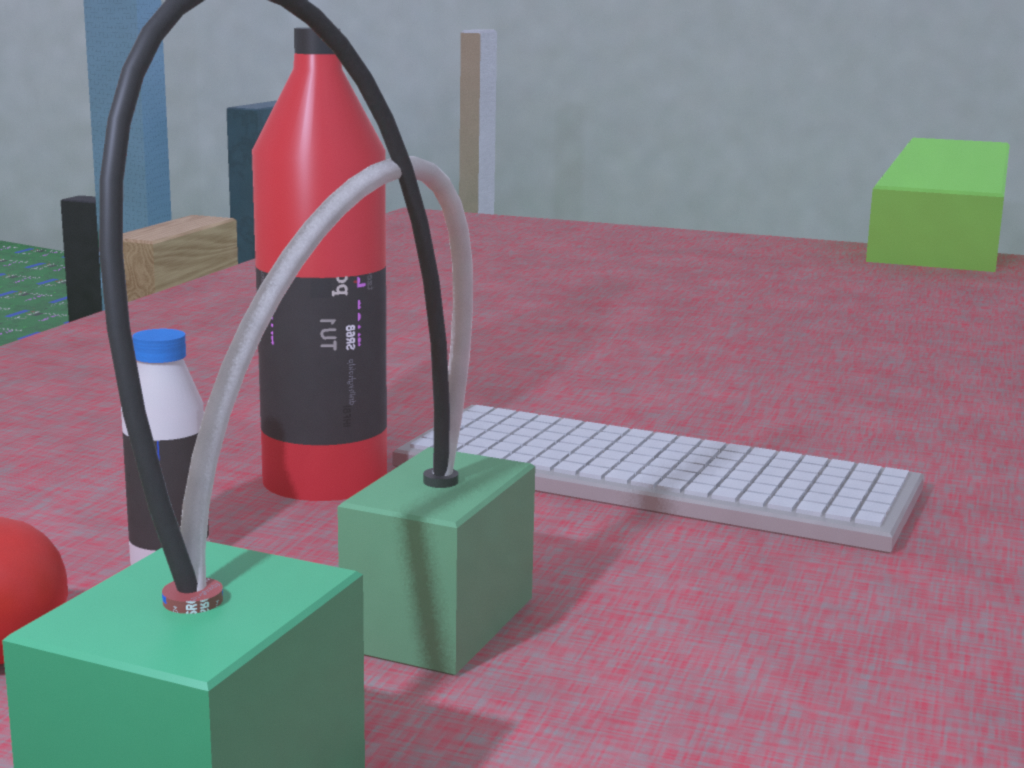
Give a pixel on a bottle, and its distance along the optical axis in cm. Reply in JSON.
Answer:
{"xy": [330, 293], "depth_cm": 91.6}

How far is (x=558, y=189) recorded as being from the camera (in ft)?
13.758

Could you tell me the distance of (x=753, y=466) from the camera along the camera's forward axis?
989 mm

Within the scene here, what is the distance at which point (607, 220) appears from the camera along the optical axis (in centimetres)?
412.6

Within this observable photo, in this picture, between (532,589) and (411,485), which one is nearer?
(411,485)

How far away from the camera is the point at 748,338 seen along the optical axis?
4.659 ft

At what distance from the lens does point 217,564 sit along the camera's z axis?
58.1 centimetres

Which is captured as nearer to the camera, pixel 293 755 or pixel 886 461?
pixel 293 755

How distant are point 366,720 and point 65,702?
0.631 feet

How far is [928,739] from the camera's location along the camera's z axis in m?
0.666

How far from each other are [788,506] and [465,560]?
0.290 metres

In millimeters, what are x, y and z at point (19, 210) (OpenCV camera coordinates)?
(-1957, -690, 5565)

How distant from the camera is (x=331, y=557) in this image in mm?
862

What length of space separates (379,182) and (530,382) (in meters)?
0.609

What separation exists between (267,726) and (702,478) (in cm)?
49.7

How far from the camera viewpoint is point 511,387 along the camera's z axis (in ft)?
4.039

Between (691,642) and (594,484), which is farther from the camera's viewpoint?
(594,484)

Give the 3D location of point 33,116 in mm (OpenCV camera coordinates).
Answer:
(-1844, -1031, 5396)
